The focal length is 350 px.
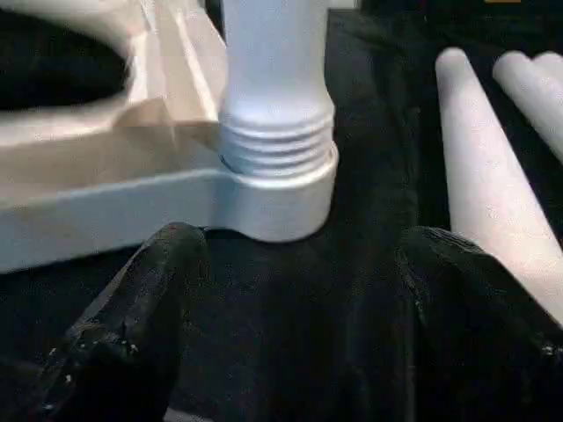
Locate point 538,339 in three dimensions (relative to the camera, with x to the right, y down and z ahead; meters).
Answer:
(0.045, 0.022, 0.059)

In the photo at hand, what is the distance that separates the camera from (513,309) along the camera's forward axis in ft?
0.213

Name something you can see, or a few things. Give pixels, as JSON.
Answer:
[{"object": "socket", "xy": [281, 189]}]

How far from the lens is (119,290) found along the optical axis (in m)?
0.070

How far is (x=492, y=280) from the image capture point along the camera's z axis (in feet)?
0.233

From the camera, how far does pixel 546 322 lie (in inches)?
2.42

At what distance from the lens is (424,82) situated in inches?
11.50

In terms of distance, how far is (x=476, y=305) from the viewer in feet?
0.230

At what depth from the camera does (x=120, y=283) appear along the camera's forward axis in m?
0.071

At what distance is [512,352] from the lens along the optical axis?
0.062m

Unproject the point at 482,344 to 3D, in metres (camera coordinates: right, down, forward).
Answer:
(0.041, 0.027, 0.069)
